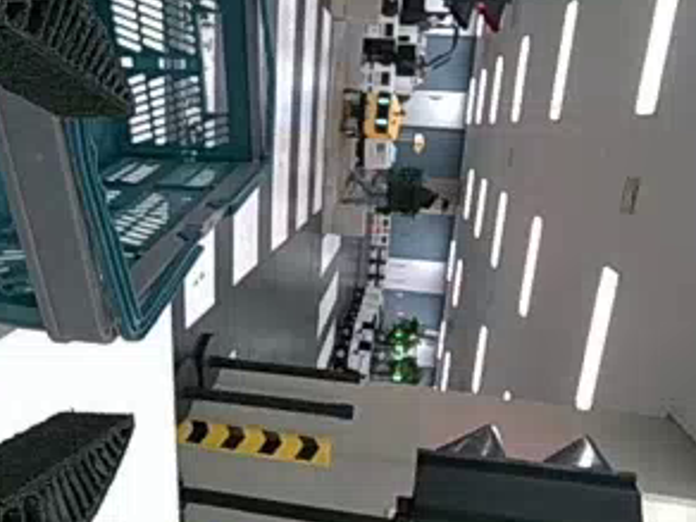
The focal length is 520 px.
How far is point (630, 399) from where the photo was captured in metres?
3.545

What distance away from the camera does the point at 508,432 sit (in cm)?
277.1

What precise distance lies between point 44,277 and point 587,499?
1.870m

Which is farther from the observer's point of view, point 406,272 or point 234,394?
point 406,272

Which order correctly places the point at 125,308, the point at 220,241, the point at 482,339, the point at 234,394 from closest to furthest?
the point at 125,308 < the point at 234,394 < the point at 220,241 < the point at 482,339

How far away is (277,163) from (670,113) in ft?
8.991

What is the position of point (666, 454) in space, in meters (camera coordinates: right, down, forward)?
(1.614, 0.984, 2.669)

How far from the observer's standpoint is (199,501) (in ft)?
5.640

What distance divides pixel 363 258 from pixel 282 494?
965.8cm

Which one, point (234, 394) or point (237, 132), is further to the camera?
point (234, 394)

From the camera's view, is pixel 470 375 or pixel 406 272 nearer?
pixel 470 375

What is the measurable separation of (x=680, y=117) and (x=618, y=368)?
174.1 cm

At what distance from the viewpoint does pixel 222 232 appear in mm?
3002

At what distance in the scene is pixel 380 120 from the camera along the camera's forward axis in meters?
6.788

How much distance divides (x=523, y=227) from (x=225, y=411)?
17.641 ft

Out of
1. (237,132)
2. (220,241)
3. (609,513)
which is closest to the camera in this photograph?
(237,132)

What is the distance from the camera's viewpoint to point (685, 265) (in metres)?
3.062

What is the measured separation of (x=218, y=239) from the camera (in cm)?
295.5

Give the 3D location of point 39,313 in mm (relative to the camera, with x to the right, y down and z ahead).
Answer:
(-154, 26, 250)

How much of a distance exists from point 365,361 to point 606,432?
22.365 feet

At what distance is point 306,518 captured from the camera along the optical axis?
1.685m

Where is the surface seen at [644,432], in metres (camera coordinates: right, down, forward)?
(1.615, 0.939, 2.862)

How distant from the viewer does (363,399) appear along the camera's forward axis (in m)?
3.007
